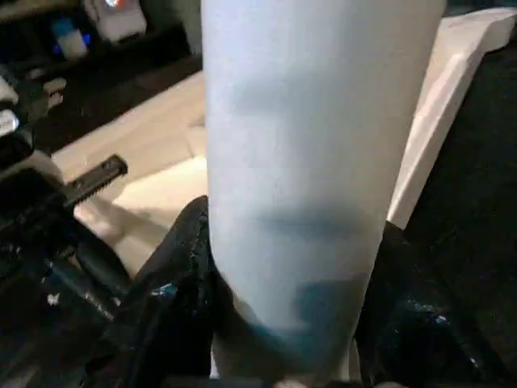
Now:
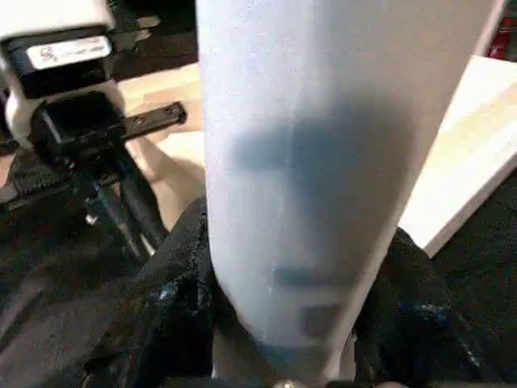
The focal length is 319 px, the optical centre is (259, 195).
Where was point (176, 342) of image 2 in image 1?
on the gripper
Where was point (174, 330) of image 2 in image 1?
on the gripper
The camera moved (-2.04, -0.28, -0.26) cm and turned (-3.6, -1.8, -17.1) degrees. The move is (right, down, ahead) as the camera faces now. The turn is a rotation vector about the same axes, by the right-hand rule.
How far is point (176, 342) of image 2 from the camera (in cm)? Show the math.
Match in image 1: it moves with the camera, so can't triangulate
Depth ≈ 6.1 cm
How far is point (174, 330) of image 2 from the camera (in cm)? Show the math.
Match in image 1: it moves with the camera, so can't triangulate
Depth ≈ 6.0 cm
